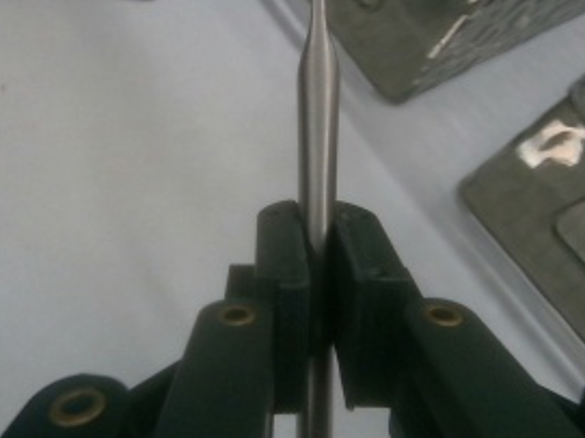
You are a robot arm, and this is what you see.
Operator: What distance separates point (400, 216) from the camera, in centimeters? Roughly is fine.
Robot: 22
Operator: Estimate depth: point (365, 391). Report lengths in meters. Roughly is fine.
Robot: 0.07
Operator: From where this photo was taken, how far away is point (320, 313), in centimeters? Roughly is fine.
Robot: 9
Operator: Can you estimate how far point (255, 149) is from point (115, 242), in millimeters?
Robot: 74
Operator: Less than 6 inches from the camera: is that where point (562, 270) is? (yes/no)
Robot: no
